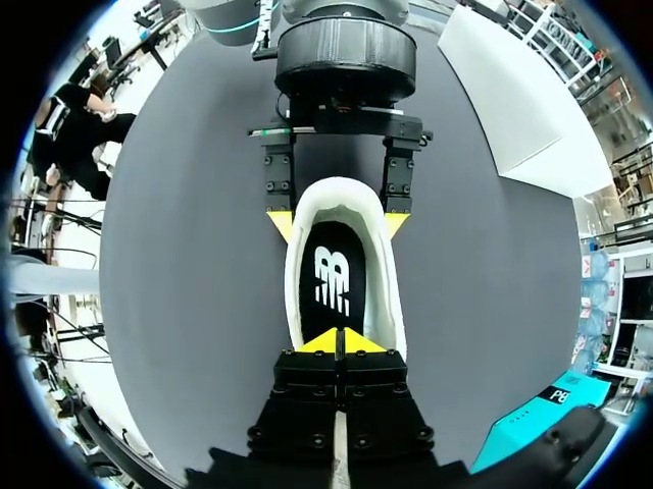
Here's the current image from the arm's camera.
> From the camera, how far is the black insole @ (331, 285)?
~17.2 cm.
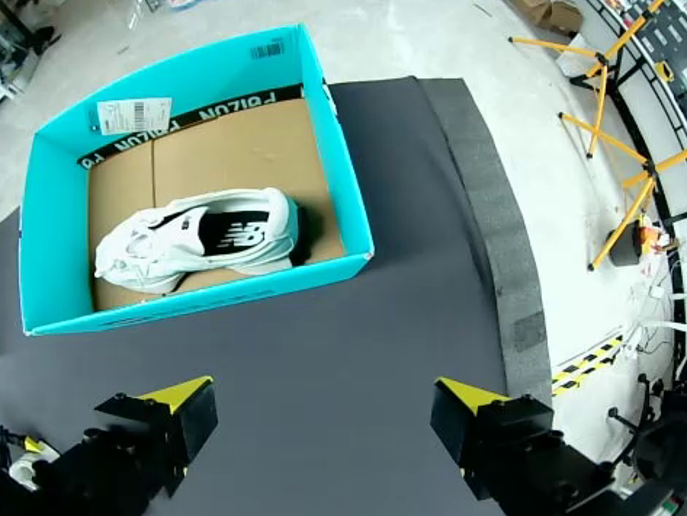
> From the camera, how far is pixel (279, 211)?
~27.1 cm.
